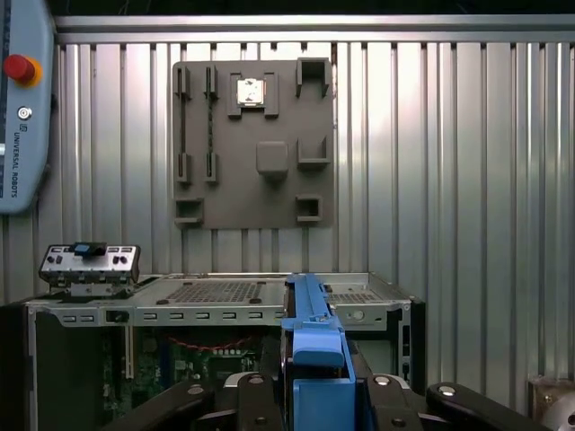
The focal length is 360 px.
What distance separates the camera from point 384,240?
465mm

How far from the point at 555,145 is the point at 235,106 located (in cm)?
42.3

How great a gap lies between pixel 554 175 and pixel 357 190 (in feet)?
0.866

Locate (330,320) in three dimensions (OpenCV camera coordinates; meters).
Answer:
(0.018, 0.042, 0.149)

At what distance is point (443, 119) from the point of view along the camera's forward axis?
464 millimetres

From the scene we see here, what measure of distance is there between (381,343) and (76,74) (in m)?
0.490

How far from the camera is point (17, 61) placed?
40.8cm

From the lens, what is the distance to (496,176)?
1.523 feet

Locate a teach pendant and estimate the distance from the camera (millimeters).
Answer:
[22, 100], 427 millimeters

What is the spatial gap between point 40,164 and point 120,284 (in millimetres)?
212

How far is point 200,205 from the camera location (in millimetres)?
445

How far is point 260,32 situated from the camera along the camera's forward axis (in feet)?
1.514

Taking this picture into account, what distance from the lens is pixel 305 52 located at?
1.529 feet

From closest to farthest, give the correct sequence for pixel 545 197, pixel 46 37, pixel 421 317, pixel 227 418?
pixel 227 418, pixel 421 317, pixel 46 37, pixel 545 197

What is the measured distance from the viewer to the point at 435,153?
46.4 centimetres

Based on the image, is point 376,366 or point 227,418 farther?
point 376,366

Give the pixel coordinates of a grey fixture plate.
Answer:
(256, 145)

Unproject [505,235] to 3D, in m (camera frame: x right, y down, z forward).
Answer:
(0.287, 0.020, 0.465)
